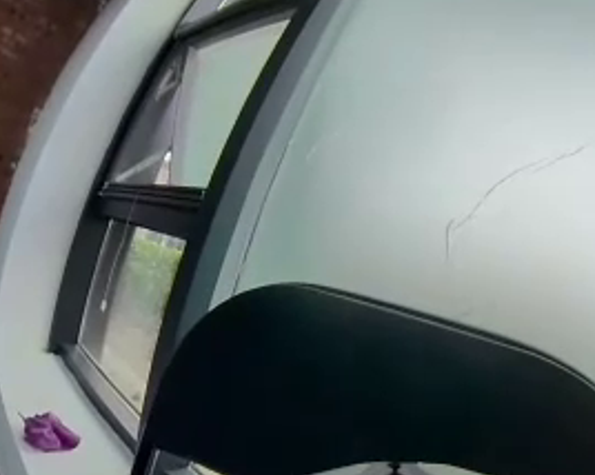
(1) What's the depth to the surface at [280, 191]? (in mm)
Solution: 830mm or so.
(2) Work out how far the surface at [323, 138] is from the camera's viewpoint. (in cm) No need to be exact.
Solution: The depth is 80cm.
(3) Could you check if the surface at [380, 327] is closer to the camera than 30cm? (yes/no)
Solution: Yes
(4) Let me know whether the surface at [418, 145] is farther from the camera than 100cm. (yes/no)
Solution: No
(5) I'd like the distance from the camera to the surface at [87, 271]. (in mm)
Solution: Approximately 1376mm.
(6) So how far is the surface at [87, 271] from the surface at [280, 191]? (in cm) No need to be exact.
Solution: Estimated: 103cm.
